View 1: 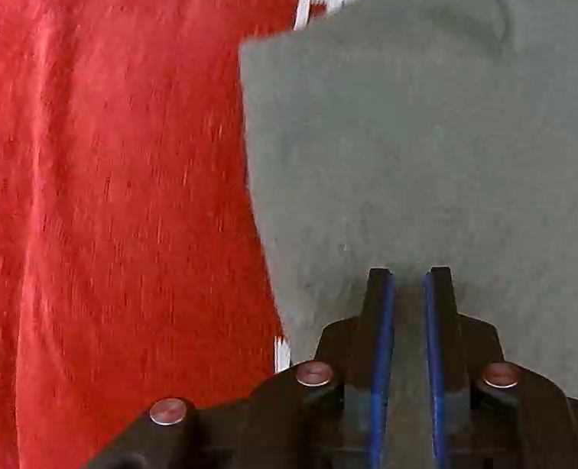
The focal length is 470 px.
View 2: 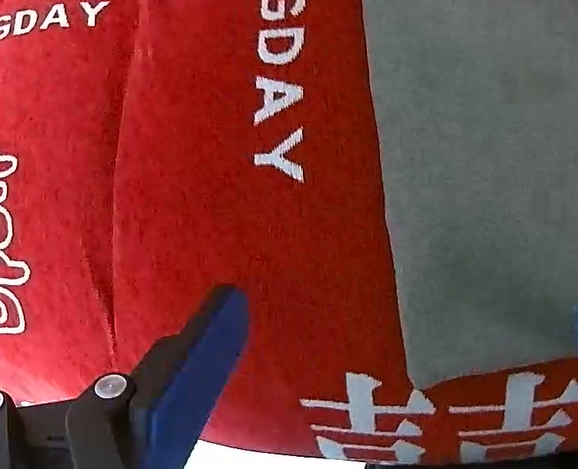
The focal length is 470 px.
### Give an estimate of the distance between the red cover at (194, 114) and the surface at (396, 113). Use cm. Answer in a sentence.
Measured point to point, the red cover at (194, 114) and the surface at (396, 113) are 16.2 centimetres apart.

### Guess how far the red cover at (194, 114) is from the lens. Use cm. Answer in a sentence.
From where the picture was taken, the red cover at (194, 114) is about 34.6 centimetres away.

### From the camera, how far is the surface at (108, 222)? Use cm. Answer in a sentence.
In this image, the depth of the surface at (108, 222) is roughly 38.2 centimetres.

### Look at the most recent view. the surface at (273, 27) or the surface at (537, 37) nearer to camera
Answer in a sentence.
The nearer to the camera, of the surface at (273, 27) and the surface at (537, 37), is the surface at (537, 37).

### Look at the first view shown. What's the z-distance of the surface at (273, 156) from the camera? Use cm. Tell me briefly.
The surface at (273, 156) is at a depth of 18.3 centimetres.

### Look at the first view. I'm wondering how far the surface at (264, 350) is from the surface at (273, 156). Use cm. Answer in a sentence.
The straight-line distance between the surface at (273, 156) and the surface at (264, 350) is 7.4 centimetres.

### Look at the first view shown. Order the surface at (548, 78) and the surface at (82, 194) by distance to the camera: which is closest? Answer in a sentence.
Between the surface at (548, 78) and the surface at (82, 194), the one that comes first in depth is the surface at (548, 78).

